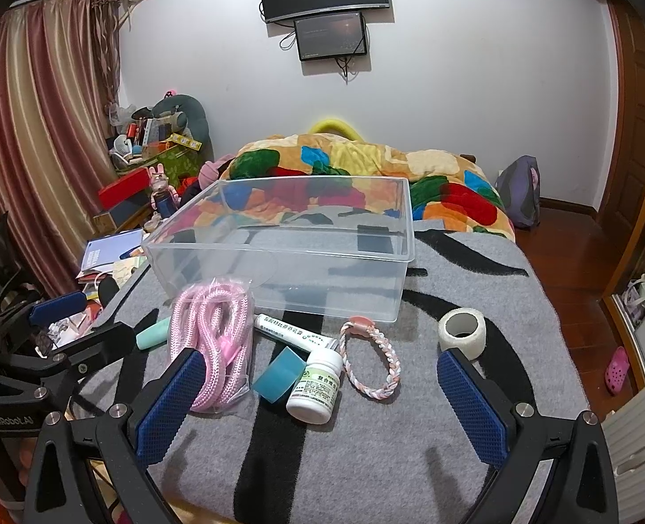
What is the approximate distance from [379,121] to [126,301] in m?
1.662

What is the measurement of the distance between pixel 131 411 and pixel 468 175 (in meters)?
0.894

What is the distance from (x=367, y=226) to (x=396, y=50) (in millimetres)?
1517

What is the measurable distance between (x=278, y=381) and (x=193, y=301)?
4.51 inches

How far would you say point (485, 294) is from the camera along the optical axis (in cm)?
23.3

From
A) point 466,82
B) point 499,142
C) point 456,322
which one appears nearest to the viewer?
point 456,322

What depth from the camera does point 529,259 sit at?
1.172 meters

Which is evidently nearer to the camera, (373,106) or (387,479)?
(387,479)

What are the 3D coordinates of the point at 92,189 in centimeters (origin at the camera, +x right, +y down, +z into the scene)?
(-150.9, -50.5, 128.9)

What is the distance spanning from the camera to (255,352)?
0.215 metres

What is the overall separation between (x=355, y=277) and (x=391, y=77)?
1625 millimetres

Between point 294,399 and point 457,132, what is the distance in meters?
1.803

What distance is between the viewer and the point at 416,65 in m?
1.239

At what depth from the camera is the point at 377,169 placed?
2.751ft

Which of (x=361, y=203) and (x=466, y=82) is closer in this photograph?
(x=361, y=203)

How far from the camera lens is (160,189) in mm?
1062

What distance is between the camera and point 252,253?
21.1 cm

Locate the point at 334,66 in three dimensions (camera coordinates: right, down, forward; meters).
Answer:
(0.074, -1.178, 1.341)

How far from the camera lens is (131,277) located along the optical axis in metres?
0.319

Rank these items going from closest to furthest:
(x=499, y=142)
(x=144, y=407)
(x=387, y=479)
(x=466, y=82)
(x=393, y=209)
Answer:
(x=144, y=407) → (x=387, y=479) → (x=393, y=209) → (x=466, y=82) → (x=499, y=142)

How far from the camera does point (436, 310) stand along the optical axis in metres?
0.230

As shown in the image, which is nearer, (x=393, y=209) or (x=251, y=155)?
(x=393, y=209)

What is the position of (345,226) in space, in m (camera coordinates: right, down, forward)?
(0.030, -0.046, 0.353)
